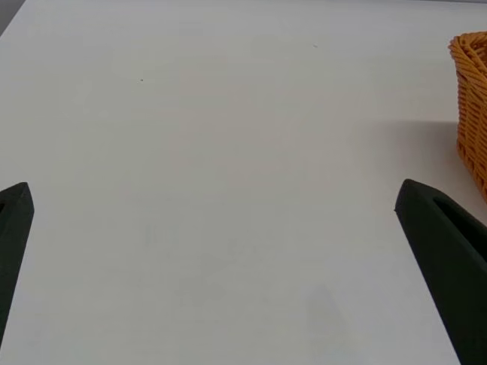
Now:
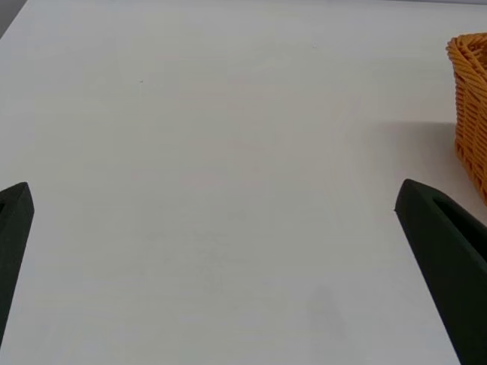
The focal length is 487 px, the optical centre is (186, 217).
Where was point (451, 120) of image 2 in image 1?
[454, 119]
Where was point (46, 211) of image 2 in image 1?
[46, 211]
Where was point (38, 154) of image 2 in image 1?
[37, 153]
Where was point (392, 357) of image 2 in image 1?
[394, 357]
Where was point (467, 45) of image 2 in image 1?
[469, 44]
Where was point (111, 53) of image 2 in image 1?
[111, 52]
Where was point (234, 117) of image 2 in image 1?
[235, 115]
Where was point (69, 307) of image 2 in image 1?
[69, 307]
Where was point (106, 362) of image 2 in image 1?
[106, 362]
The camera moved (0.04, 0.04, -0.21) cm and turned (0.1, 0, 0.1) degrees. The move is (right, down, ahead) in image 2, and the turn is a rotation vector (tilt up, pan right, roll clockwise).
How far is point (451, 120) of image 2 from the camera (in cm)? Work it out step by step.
Same point in image 1: (454, 119)
Lens distortion: small
Without the rotation = (454, 119) rotated by (-0.1, 0, -0.1) degrees = (454, 119)
Shift in x = 454 − 451 = 3 px, too small to triangulate
Depth by eye ≈ 48.7 cm
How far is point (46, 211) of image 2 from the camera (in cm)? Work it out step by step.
Same point in image 1: (46, 211)
Lens distortion: small
Without the rotation = (46, 211) rotated by (-0.1, 0, -0.1) degrees = (46, 212)
Shift in y = 212 − 211 = 1 px, too small to triangulate
Depth by eye ≈ 37.6 cm
